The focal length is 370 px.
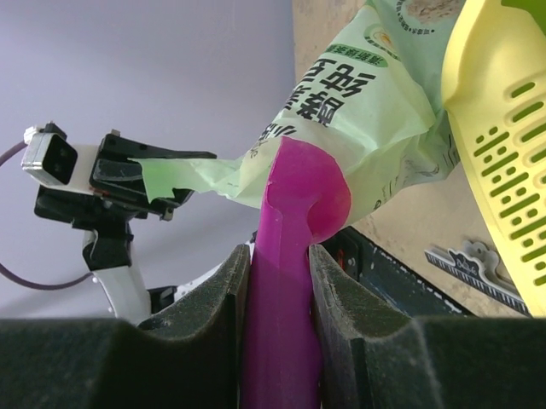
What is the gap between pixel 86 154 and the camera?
401 millimetres

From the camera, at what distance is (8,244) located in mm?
802

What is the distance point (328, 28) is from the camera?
624 millimetres

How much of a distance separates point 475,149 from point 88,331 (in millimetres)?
234

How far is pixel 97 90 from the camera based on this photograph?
2.594ft

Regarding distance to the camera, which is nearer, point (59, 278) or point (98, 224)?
point (98, 224)

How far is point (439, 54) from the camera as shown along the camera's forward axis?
26.4 centimetres

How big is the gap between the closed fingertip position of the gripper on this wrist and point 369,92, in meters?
0.139

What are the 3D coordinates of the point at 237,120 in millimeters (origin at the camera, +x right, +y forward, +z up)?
(-82, 878, 197)

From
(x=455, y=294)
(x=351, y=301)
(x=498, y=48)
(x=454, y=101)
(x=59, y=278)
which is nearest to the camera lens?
(x=351, y=301)

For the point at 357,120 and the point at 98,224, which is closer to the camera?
the point at 357,120

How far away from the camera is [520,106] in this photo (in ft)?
0.626

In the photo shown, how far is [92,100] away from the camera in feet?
2.602

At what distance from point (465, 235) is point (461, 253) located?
0.104 ft

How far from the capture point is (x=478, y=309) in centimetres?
36.1

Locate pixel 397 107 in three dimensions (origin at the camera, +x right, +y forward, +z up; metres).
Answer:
(0.080, 0.235, 0.062)

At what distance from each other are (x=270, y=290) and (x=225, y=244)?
85.8 cm

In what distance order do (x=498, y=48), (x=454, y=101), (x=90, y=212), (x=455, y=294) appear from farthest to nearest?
(x=90, y=212), (x=455, y=294), (x=454, y=101), (x=498, y=48)

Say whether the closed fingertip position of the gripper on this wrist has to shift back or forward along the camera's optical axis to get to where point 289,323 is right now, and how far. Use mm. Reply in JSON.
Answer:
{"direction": "back", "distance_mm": 47}

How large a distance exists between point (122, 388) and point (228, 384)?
0.045 metres

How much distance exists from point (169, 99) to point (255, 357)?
0.815 meters

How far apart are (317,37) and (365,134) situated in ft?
1.705

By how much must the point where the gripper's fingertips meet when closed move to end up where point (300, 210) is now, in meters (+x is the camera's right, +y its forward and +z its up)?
(0.008, 0.005, 0.015)

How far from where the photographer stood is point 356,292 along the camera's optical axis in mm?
91

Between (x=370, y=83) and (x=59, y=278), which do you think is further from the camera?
(x=59, y=278)

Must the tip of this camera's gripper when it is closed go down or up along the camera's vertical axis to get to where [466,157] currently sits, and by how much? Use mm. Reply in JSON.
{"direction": "up", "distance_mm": 48}

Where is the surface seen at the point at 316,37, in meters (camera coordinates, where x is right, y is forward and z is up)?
(0.080, 0.673, 0.303)
